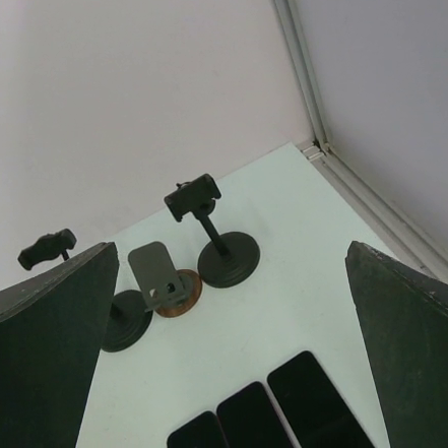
Prompt: Work out how far left or right the black phone at (201, 433) is from the claw. [inches]
Response: left by 1.6 in

Prompt: What distance separates the black phone at (201, 433) from the camera in inches?
Response: ~19.5 in

